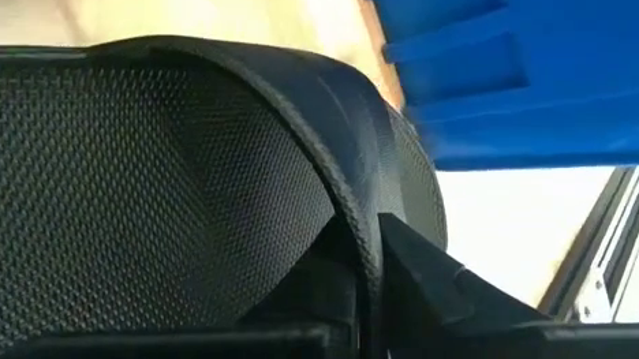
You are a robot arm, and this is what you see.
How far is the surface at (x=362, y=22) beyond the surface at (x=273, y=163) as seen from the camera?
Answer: approximately 65 millimetres
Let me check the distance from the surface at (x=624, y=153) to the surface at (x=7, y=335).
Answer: approximately 204 millimetres
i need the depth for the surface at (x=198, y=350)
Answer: approximately 36 millimetres
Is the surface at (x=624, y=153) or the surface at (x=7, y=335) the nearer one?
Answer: the surface at (x=7, y=335)
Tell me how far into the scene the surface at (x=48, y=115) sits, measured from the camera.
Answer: approximately 108 millimetres
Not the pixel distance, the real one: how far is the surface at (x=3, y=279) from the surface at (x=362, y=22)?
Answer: approximately 169 millimetres
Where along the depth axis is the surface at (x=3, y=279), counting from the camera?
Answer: approximately 105 millimetres
